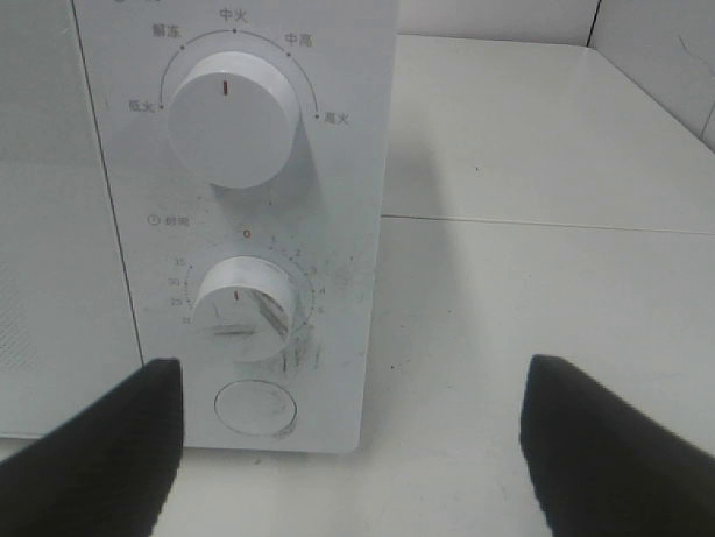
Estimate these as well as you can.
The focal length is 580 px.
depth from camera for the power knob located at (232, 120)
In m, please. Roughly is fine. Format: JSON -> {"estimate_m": 0.17}
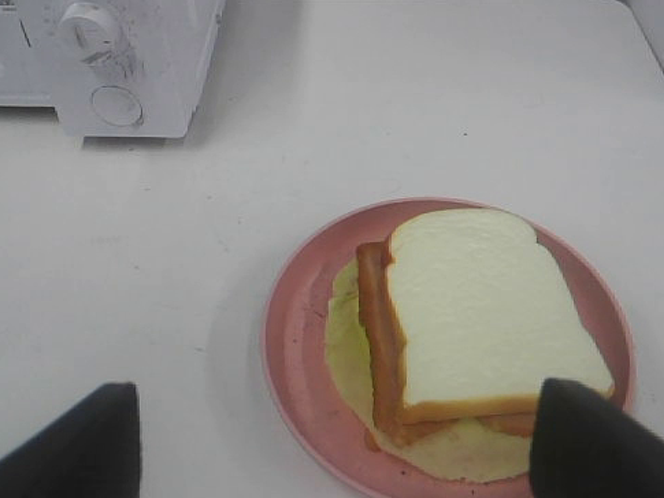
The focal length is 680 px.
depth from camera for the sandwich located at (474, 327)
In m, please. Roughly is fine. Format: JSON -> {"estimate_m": 0.36}
